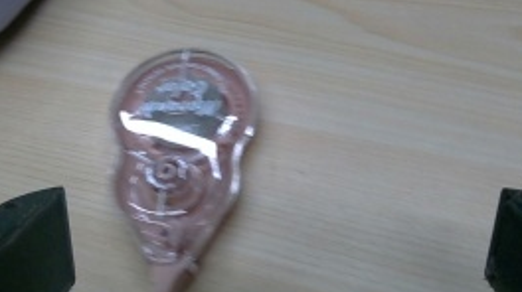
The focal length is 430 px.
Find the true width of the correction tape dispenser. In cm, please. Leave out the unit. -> 4
